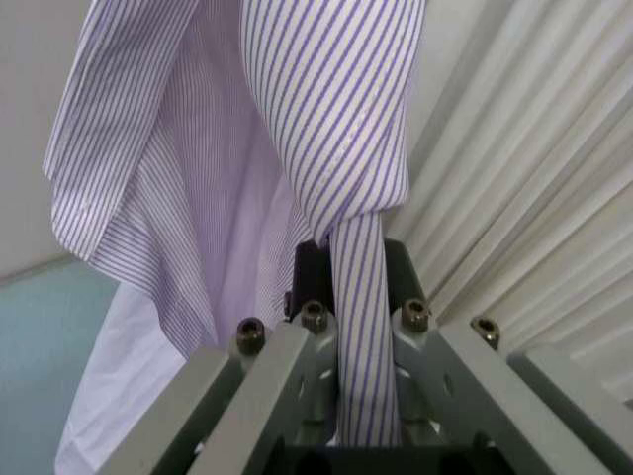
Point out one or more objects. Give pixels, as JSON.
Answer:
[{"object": "shirt", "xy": [341, 119]}]

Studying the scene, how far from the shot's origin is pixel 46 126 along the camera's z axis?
12.91 inches
